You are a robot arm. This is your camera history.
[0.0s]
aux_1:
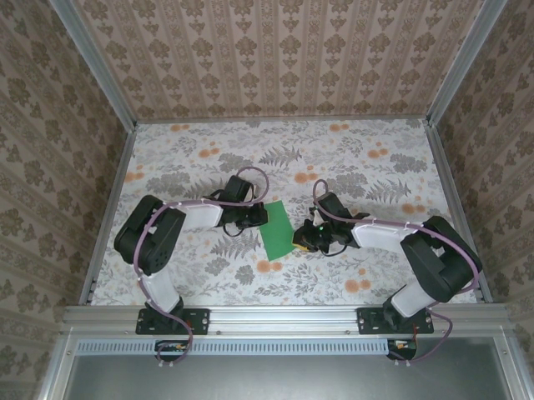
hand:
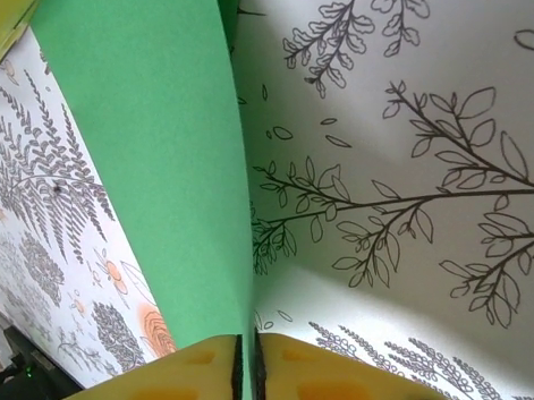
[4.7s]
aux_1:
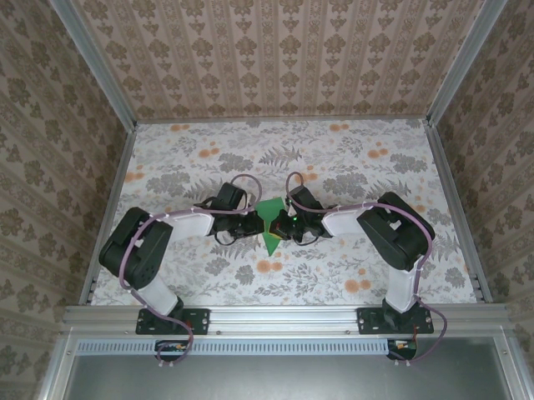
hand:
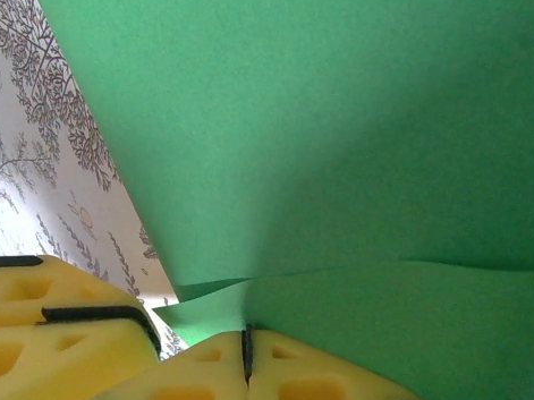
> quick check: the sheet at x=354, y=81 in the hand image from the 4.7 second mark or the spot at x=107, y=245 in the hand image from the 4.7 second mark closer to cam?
The sheet at x=354, y=81 in the hand image from the 4.7 second mark
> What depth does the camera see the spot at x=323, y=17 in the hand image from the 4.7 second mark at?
Around 5.6 centimetres
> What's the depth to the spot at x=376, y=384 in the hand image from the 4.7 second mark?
Around 7.0 centimetres
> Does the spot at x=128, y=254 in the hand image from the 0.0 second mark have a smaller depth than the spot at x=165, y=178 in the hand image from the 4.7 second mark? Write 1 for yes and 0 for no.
0
